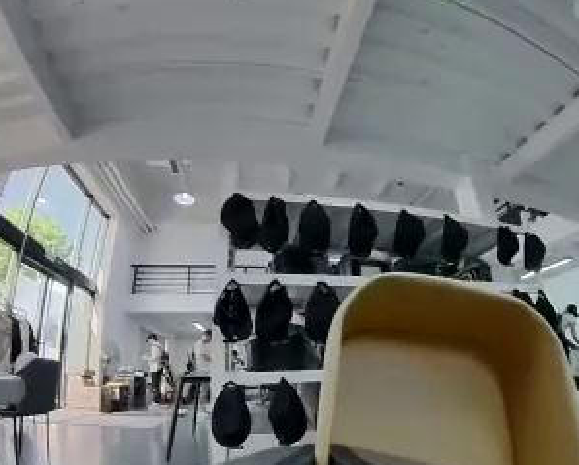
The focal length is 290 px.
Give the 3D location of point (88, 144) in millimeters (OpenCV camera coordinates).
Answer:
(-1572, -742, 2145)

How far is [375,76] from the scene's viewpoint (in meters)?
1.939

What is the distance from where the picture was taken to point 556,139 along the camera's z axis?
1902mm

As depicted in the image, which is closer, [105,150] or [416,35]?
[416,35]

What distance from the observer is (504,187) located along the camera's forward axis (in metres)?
2.515

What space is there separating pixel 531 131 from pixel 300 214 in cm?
229.8

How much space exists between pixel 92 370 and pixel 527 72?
7828 millimetres

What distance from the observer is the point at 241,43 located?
175.4 cm

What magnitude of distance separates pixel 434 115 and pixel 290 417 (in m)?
2.348

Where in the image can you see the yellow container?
(457, 382)

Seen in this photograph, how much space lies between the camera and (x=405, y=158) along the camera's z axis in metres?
2.386

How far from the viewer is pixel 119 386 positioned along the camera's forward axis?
515.7 cm

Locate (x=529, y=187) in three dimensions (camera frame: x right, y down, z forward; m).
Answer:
(2.490, -0.595, 2.579)

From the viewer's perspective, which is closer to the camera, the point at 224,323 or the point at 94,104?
the point at 224,323

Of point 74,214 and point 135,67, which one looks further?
point 74,214

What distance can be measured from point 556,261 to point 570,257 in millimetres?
258

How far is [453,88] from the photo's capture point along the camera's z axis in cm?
192.8

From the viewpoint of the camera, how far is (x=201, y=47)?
175.8 centimetres
